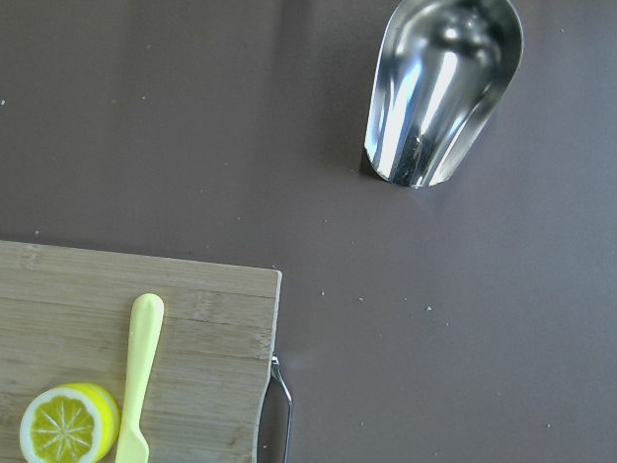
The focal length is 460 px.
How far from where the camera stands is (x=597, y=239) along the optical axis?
346 mm

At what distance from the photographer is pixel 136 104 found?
36.3 centimetres

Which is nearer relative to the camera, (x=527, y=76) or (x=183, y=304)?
(x=183, y=304)

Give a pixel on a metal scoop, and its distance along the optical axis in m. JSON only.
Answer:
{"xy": [442, 88], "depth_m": 0.335}

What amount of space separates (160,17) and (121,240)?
18.2 centimetres

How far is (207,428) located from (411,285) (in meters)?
0.181

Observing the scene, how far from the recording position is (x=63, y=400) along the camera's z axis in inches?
12.17

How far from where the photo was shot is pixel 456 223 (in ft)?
1.148

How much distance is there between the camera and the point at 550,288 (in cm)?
34.4

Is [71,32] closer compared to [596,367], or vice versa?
[596,367]

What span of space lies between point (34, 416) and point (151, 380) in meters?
0.078

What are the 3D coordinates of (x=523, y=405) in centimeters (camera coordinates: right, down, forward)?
(16.0, 12.9, 33.8)

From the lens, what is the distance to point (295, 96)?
361 millimetres

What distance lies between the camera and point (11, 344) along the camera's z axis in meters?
0.332

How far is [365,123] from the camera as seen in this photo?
35.8cm

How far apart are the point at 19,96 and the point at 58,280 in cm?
15.6

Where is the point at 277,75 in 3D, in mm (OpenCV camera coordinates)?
(-24, -124, 363)
